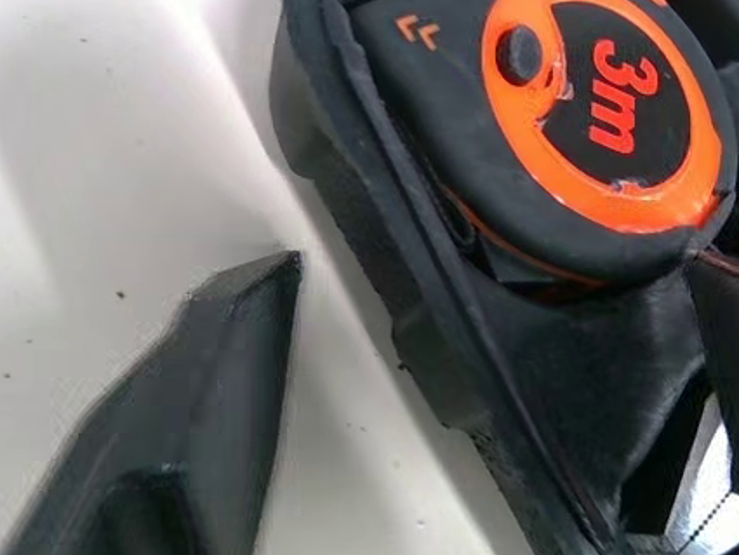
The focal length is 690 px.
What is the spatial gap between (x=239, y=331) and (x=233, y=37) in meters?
0.057

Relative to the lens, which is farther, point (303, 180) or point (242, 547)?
point (303, 180)

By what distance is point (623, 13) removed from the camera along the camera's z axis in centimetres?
10.8

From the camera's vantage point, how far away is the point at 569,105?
0.100m

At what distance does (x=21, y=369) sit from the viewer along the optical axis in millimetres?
96

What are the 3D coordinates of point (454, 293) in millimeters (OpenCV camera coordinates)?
(11, 2, 90)

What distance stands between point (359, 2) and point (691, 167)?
58 millimetres

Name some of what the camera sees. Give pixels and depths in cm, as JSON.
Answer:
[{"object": "tape measure", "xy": [604, 119], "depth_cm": 10.2}]

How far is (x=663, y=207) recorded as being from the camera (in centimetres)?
10.1

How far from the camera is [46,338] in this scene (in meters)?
0.098

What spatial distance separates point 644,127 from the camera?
0.340 feet

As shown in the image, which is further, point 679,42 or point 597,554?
point 679,42

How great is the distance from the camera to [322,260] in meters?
0.109

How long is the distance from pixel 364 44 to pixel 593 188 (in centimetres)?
3.9

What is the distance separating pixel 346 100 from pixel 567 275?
0.040 meters

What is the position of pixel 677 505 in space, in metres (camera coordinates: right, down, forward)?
(0.045, 0.033, 0.097)

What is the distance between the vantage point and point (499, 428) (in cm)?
9.0
